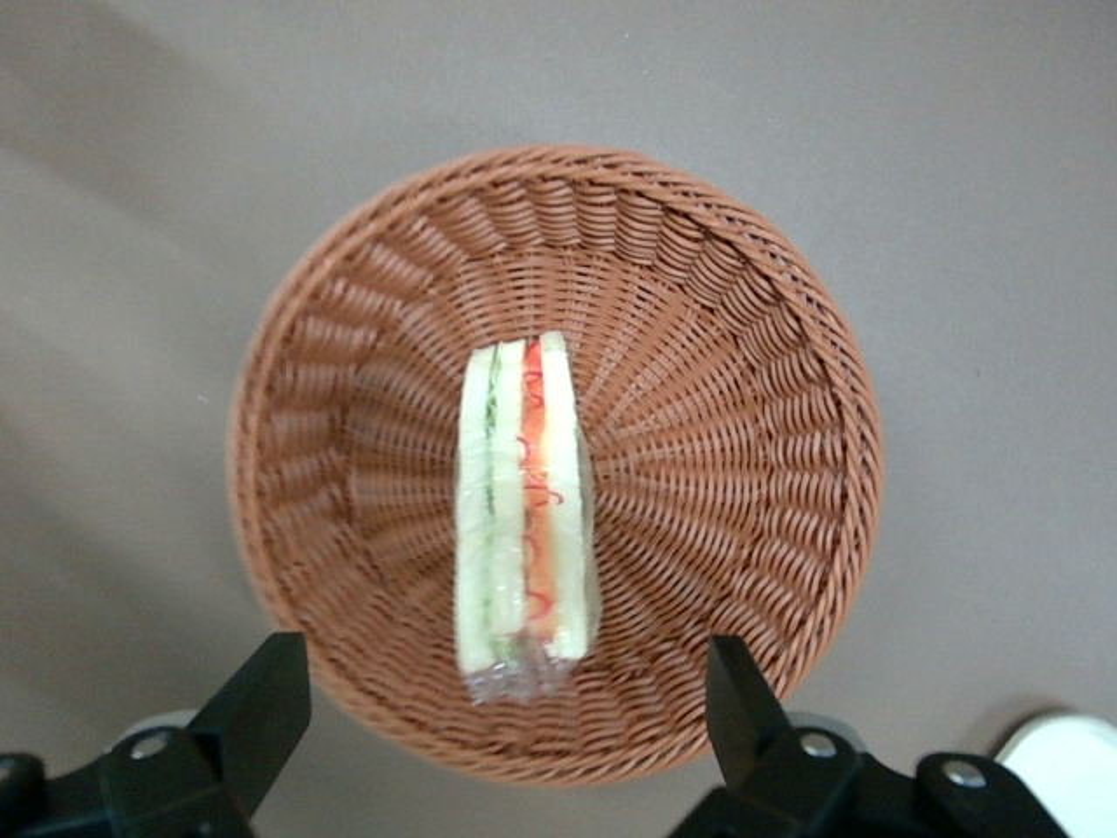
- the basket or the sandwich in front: the sandwich
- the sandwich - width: 53 millimetres
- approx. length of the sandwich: 153 millimetres
